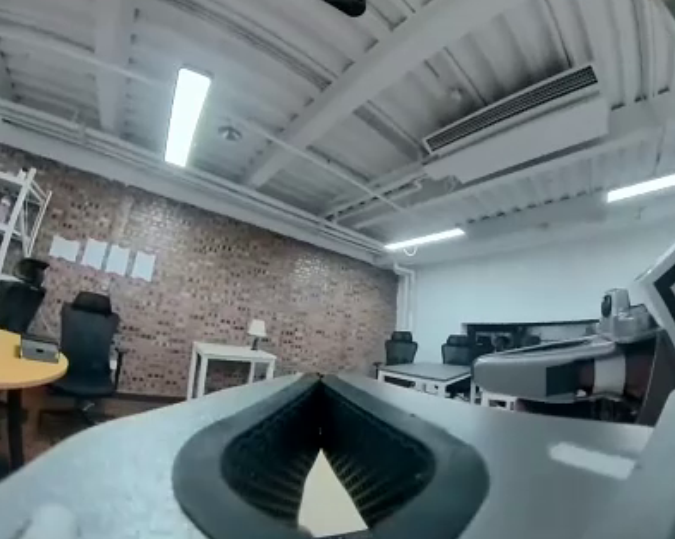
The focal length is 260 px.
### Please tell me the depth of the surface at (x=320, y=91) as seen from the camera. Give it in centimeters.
181.4 cm.

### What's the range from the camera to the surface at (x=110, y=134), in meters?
1.827 m.

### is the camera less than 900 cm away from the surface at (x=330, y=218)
Yes.

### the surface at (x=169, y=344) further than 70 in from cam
Yes.

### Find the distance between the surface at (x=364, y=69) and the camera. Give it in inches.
55.3 in.

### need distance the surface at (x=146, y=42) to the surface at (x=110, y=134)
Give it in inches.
43.7 in.

